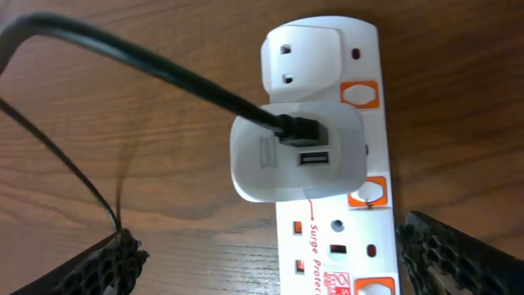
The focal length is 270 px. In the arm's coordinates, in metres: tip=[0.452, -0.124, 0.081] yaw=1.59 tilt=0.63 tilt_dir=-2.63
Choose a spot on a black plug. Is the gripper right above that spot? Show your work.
Black plug: pixel (299, 129)
Spot straight below the gripper: (296, 217)
Gap right in the picture ≈ 0.016 m
Gap up in the picture ≈ 0.041 m
Picture right, in the arm's axes = (cos(yaw), sin(yaw)) = (cos(1.59), sin(1.59)) = (-0.019, 1.000)
Picture up, in the arm's axes = (-sin(yaw), cos(yaw)) = (-1.000, -0.019)
Move = gap right × picture right + gap up × picture up = 0.016 × (-0.019, 1.000) + 0.041 × (-1.000, -0.019) = (-0.041, 0.015) m
Goal = tip + move = (0.452, -0.124) + (-0.041, 0.015) = (0.411, -0.109) m
Length of the move = √((-0.041)² + 0.015²) = 0.044 m
Lined up (within 0.02 m)? 0.044 ≥ 0.02, so no
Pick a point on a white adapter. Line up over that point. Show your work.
White adapter: pixel (296, 156)
Spot straight below the gripper: (296, 217)
Gap right in the picture ≈ 0.009 m
Gap up in the picture ≈ 0.034 m
Picture right, in the arm's axes = (cos(yaw), sin(yaw)) = (cos(1.59), sin(1.59)) = (-0.019, 1.000)
Picture up, in the arm's axes = (-sin(yaw), cos(yaw)) = (-1.000, -0.019)
Move = gap right × picture right + gap up × picture up = 0.009 × (-0.019, 1.000) + 0.034 × (-1.000, -0.019) = (-0.034, 0.008) m
Goal = tip + move = (0.452, -0.124) + (-0.034, 0.008) = (0.418, -0.116) m
Length of the move = √((-0.034)² + 0.008²) = 0.035 m
Lined up before moving (within 0.02 m)? 0.035 ≥ 0.02, so no
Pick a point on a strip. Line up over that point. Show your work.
Strip: pixel (344, 247)
Spot straight below the gripper: (296, 217)
Gap right in the picture ≈ 0.027 m
Gap up in the picture ≈ -0.015 m
Picture right, in the arm's axes = (cos(yaw), sin(yaw)) = (cos(1.59), sin(1.59)) = (-0.019, 1.000)
Picture up, in the arm's axes = (-sin(yaw), cos(yaw)) = (-1.000, -0.019)
Move = gap right × picture right + gap up × picture up = 0.027 × (-0.019, 1.000) + (-0.015) × (-1.000, -0.019) = (0.014, 0.027) m
Goal = tip + move = (0.452, -0.124) + (0.014, 0.027) = (0.466, -0.097) m
Length of the move = √(0.014² + 0.027²) = 0.030 m
Lined up before moving (within 0.02 m)? 0.030 ≥ 0.02, so no
